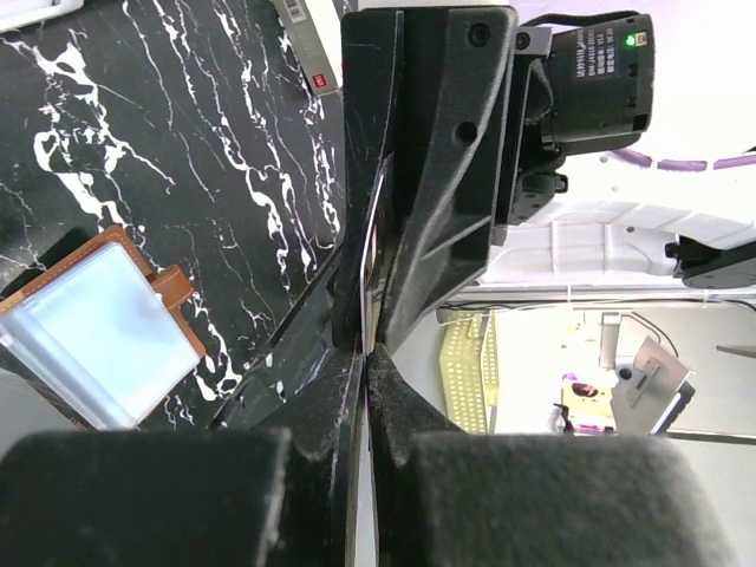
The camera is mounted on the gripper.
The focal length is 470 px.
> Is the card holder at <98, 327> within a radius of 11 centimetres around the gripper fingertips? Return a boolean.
false
